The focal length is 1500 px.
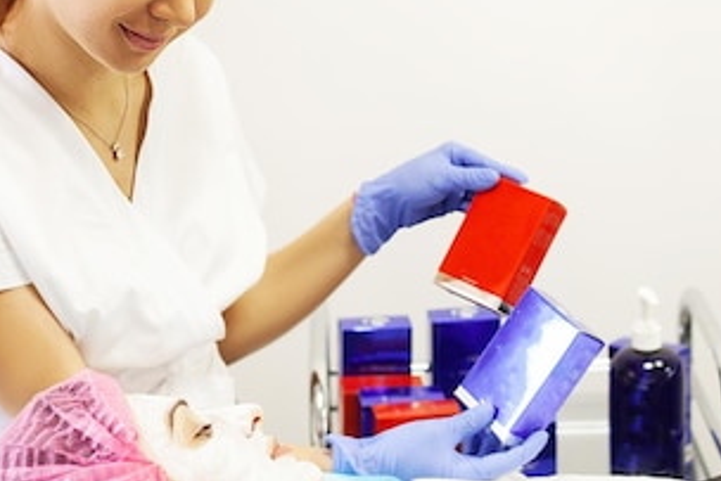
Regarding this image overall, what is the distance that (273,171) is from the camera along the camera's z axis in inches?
90.9

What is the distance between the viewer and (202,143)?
1.69m

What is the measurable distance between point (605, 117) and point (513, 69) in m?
0.16

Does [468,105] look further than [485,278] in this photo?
Yes

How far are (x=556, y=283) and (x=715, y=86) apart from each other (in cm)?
39

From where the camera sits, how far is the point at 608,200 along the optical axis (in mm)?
2312

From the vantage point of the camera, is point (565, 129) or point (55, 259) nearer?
point (55, 259)

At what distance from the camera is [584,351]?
143 cm

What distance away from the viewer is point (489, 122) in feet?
7.48

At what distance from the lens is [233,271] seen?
5.38 feet

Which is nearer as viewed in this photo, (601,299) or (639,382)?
(639,382)

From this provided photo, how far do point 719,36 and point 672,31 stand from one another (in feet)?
0.24

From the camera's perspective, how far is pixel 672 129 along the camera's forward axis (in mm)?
2283

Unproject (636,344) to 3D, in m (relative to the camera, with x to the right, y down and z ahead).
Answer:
(0.30, 0.11, 1.61)

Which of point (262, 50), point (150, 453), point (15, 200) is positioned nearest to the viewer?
point (150, 453)

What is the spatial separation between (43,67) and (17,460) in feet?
1.71

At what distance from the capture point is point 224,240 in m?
1.65

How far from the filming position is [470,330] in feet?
5.61

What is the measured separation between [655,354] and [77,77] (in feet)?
2.23

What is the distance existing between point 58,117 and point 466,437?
52 cm

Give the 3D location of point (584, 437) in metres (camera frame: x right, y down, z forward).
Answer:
(0.28, 0.24, 1.86)

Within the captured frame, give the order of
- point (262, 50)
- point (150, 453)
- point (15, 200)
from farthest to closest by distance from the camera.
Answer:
point (262, 50) → point (15, 200) → point (150, 453)

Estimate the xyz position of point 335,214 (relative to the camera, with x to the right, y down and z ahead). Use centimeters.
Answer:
(-3, -3, 176)
